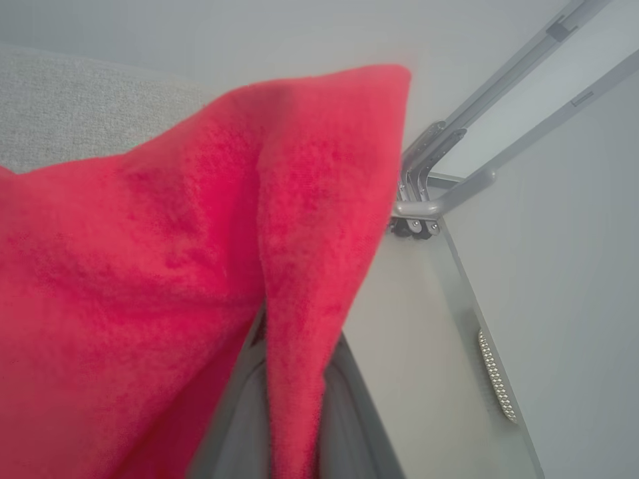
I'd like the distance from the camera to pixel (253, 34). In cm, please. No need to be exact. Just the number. 48
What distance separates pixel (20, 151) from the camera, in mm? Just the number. 178
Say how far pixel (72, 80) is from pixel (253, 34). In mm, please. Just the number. 325
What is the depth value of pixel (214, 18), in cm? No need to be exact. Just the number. 45
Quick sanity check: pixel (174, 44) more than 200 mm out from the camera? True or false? true
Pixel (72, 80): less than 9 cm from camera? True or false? false
